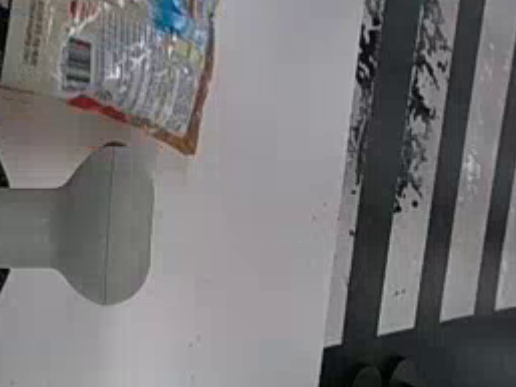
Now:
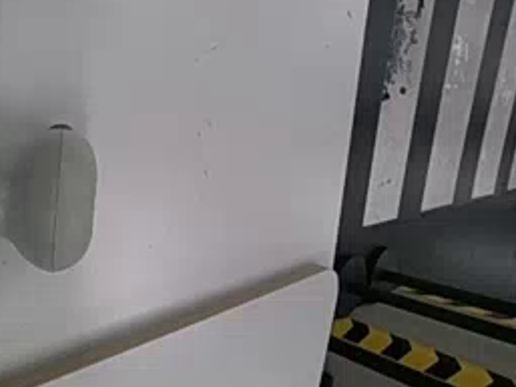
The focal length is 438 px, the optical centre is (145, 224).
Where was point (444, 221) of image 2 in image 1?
[466, 332]
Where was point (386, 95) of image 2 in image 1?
[398, 207]
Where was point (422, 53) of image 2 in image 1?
[433, 170]
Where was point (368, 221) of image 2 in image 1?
[383, 330]
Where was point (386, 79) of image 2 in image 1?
[397, 193]
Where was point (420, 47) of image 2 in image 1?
[430, 164]
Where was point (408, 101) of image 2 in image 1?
[420, 213]
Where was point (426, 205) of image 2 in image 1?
[445, 315]
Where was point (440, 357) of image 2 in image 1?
out of view
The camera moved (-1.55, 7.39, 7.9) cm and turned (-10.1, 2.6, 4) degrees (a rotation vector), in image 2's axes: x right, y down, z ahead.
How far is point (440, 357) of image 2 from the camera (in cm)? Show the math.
Same point in image 1: out of view, so can't triangulate
Depth ≈ 185.8 cm
